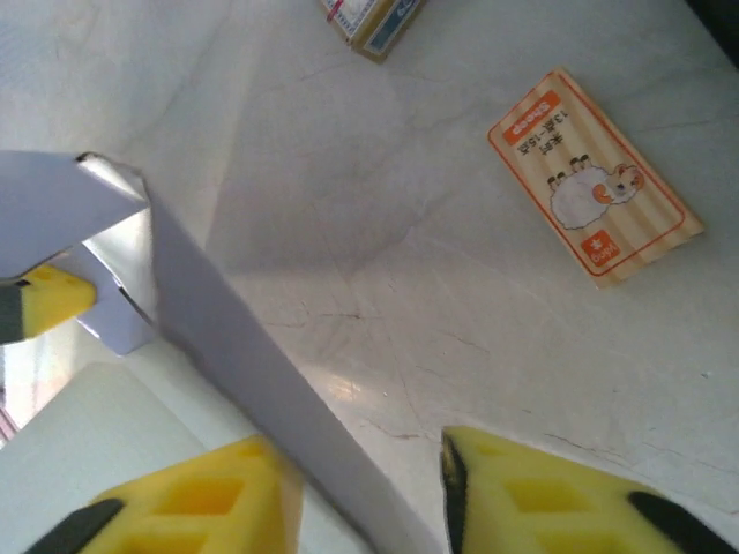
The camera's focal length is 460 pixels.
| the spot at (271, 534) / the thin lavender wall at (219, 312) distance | 0.210 metres |
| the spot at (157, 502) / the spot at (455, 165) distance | 0.140 metres |
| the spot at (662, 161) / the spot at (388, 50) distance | 0.109 metres |
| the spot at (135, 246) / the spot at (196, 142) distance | 0.111 metres |
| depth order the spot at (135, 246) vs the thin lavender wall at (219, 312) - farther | The spot at (135, 246) |
